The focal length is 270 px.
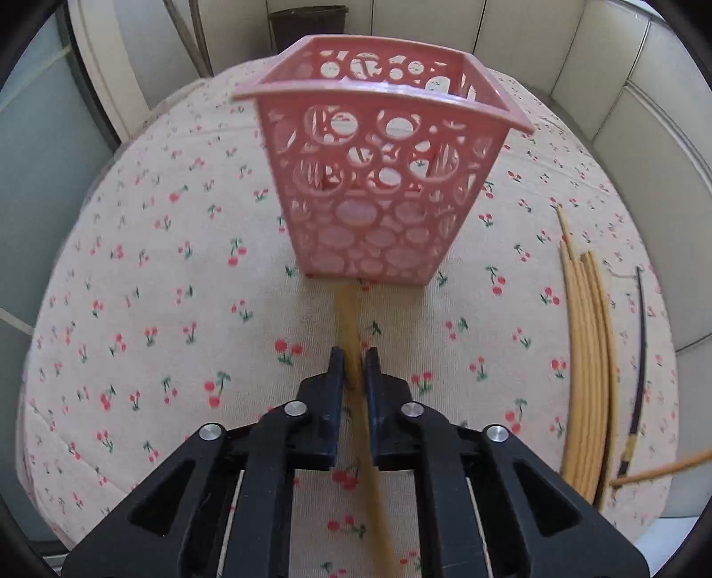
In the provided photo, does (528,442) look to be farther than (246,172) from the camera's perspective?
No

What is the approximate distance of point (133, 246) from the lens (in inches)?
5.60

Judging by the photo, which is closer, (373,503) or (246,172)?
(373,503)

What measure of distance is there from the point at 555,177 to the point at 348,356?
9.35 inches

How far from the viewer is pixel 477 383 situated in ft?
0.383

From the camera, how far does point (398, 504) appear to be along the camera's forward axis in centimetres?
9.3

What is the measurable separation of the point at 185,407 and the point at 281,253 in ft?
0.311

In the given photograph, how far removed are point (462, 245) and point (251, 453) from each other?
14.3 centimetres

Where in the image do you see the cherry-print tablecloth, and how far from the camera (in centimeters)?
[133, 276], 13.3 centimeters

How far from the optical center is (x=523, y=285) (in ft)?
0.456

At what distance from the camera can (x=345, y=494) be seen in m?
0.095

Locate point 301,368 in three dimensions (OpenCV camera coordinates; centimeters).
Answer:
(-2.4, 3.5, 11.8)

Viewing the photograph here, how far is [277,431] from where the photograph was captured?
0.068 metres

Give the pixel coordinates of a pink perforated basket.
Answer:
(382, 177)

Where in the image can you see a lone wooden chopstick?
[351,324]

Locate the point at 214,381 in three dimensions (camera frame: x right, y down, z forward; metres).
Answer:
(-0.067, 0.043, 0.112)

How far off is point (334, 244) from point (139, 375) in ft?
0.415

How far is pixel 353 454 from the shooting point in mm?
103

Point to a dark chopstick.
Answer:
[642,355]

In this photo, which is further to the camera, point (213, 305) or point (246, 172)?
point (246, 172)

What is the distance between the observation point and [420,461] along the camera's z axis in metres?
0.061
